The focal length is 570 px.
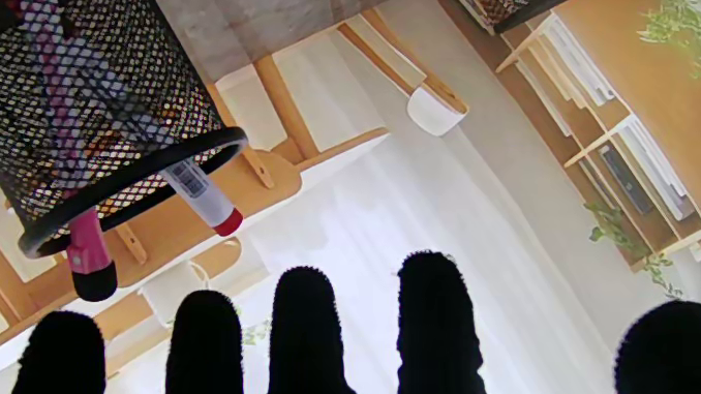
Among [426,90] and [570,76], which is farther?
[570,76]

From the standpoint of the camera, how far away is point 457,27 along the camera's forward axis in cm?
56.9

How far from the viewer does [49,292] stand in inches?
16.32

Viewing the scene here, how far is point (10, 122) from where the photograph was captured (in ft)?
0.58

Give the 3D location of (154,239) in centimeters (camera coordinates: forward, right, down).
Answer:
(43.4, -15.4, 3.4)

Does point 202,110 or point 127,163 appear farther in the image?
point 202,110

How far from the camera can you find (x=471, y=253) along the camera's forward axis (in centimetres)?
48.8

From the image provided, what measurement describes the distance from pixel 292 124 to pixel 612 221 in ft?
1.01

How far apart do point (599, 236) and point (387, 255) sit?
0.673 feet

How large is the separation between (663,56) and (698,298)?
262 mm

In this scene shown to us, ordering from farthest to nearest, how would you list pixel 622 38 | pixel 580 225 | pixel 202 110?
pixel 622 38, pixel 580 225, pixel 202 110

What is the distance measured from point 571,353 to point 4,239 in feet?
1.54

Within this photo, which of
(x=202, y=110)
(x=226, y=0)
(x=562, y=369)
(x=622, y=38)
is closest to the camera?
(x=202, y=110)

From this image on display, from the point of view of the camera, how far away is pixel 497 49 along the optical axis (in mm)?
569

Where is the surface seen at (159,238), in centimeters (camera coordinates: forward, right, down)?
(43.5, -15.0, 3.3)

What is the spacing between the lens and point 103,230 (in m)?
0.24

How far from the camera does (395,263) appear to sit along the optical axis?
468 mm

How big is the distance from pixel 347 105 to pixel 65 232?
33.3cm

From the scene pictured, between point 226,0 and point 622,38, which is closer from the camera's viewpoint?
point 226,0

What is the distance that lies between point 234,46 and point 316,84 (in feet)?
0.32

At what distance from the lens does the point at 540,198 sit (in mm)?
522

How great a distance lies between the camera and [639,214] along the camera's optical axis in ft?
1.79

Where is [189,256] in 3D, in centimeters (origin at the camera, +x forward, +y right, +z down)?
(43.2, -12.6, 4.7)
